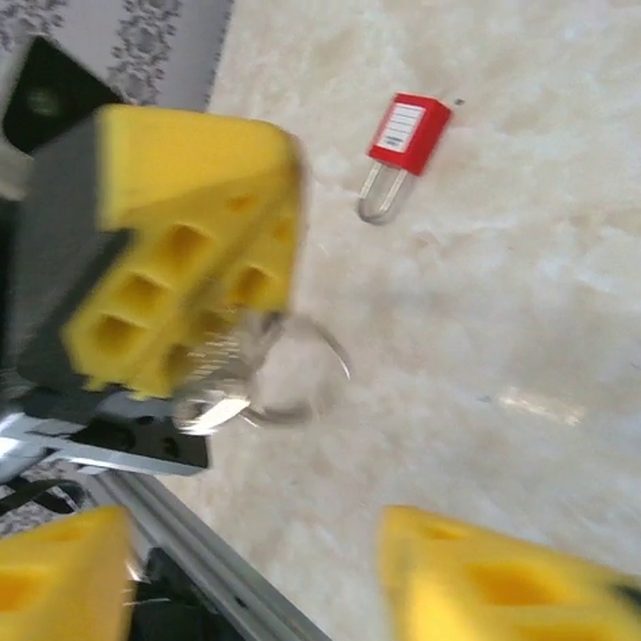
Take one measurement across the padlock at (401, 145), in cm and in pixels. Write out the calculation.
Actual size ≈ 9.0 cm
Opposite edges: (364, 221), (426, 97)
Apparent size = √((426 − 364)² + (221 − 97)²) = 139 px
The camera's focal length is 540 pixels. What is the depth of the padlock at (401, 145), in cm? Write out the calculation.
Depth = focal length × actual size ÷ apparent size = 540 × 9.0 ÷ 139 = 35.0 cm
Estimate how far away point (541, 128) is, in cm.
29.1
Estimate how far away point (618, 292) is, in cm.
24.5
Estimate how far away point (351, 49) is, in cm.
44.0
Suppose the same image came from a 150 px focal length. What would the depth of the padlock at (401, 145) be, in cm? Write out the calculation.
Depth = focal length × actual size ÷ apparent size = 150 × 9.0 ÷ 139 = 9.7 cm
